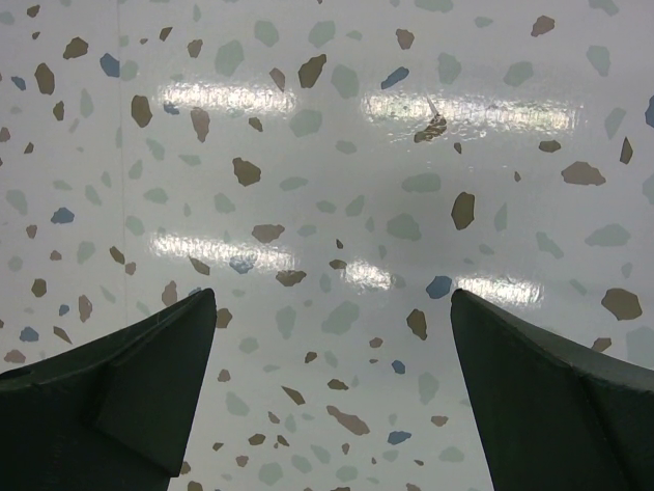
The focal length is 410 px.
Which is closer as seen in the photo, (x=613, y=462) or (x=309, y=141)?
(x=613, y=462)

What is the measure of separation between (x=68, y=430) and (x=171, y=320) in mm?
45

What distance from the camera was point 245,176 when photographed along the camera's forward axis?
0.247 m

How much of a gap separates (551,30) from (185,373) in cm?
22.2

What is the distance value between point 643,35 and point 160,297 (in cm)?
30.7

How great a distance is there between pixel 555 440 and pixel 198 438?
0.276 metres

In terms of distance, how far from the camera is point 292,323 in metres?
0.259

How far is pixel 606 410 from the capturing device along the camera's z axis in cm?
6.3

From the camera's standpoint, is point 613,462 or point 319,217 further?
point 319,217

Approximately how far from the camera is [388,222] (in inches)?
9.17

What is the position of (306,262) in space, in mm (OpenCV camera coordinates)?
(-13, 10, 249)

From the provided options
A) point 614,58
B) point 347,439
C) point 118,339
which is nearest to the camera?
point 118,339

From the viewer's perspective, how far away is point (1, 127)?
279mm

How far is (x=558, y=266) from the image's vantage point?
0.711ft

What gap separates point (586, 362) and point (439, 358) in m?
0.169

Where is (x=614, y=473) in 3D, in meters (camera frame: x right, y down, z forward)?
(0.047, 0.037, 0.064)

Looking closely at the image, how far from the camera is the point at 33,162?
0.279 m

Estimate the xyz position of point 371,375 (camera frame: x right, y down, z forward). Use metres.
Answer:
(0.028, 0.081, 0.254)

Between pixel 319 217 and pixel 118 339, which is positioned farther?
pixel 319 217

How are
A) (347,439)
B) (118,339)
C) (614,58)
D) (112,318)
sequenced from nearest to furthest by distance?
(118,339), (614,58), (347,439), (112,318)

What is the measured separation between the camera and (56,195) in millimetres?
280

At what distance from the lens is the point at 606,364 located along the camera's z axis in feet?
0.257

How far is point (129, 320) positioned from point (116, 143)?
0.394ft
